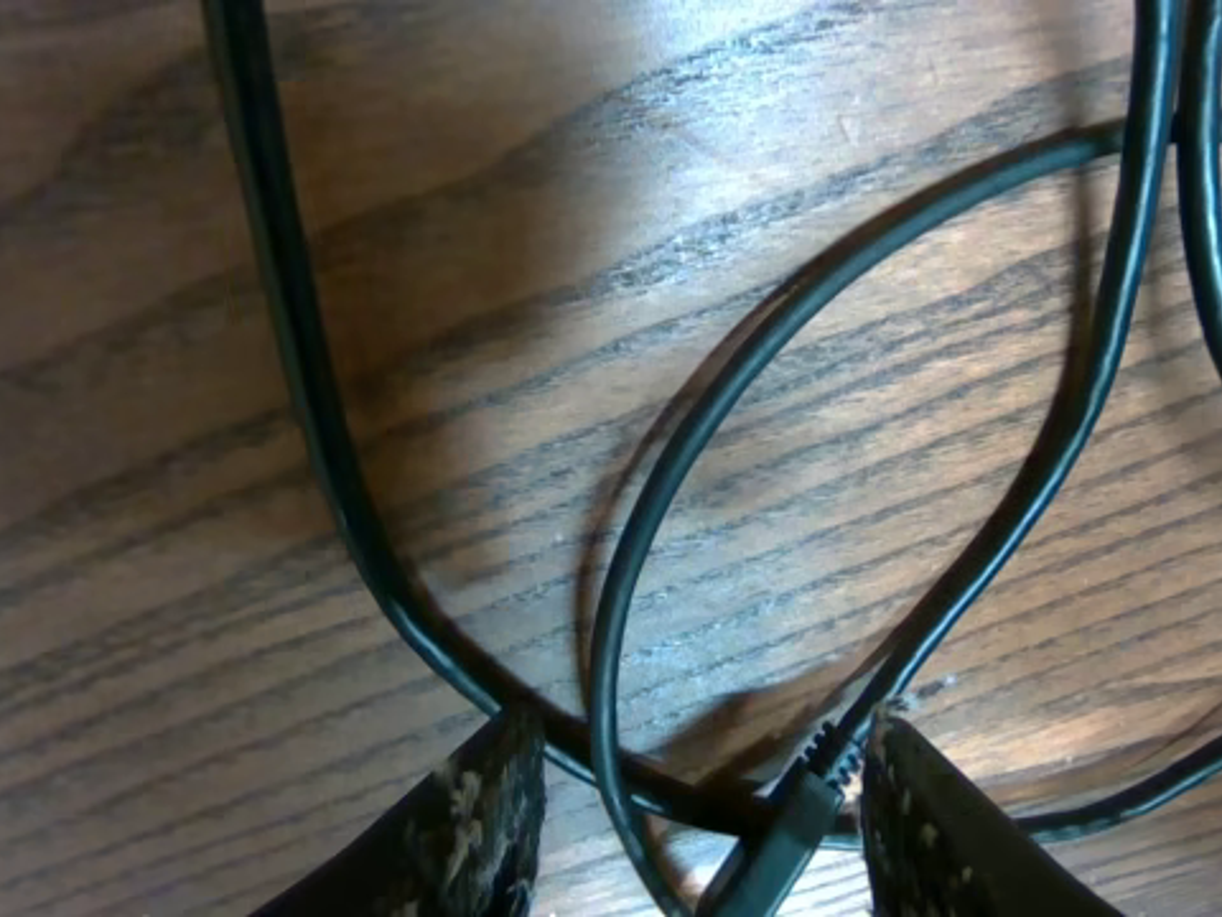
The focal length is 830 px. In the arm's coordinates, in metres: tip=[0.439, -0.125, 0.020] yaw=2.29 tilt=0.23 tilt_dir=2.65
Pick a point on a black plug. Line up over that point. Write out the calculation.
Black plug: at (777, 829)
Spot straight below the gripper: (668, 627)
Error right in the picture ≈ 0.016 m
Error up in the picture ≈ -0.032 m
Picture right, in the arm's axes = (cos(yaw), sin(yaw)) = (cos(2.29), sin(2.29)) = (-0.659, 0.752)
Picture up, in the arm's axes = (-sin(yaw), cos(yaw)) = (-0.752, -0.659)
Move = error right · picture right + error up · picture up = 0.016 · (-0.659, 0.752) + (-0.032) · (-0.752, -0.659) = (0.014, 0.033) m
Goal = tip + move = (0.439, -0.125) + (0.014, 0.033) = (0.453, -0.092) m
Distance to move = √(0.014² + 0.033²) = 0.036 m
Already lined up (within 0.02 m)? 0.036 ≥ 0.02, so no
